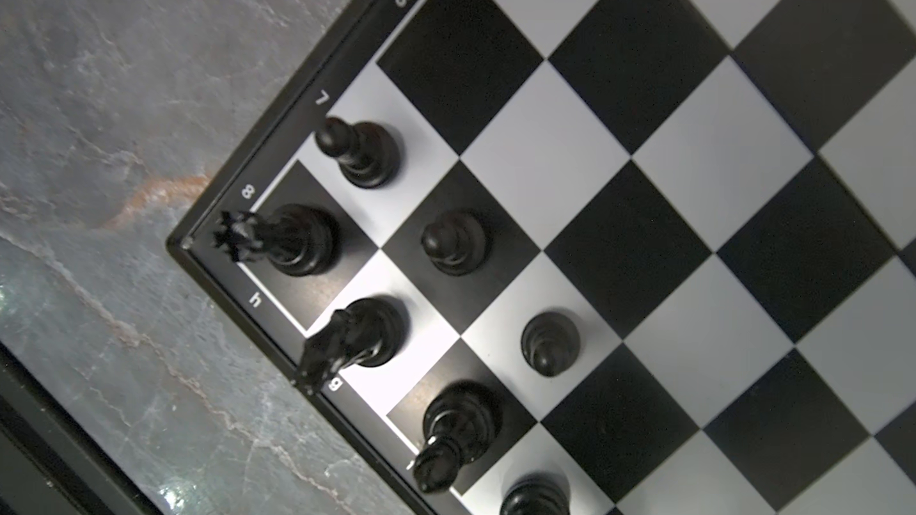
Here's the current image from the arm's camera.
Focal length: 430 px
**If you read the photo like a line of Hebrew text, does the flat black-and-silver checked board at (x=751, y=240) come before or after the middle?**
before

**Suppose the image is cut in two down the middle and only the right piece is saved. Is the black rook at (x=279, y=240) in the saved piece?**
no

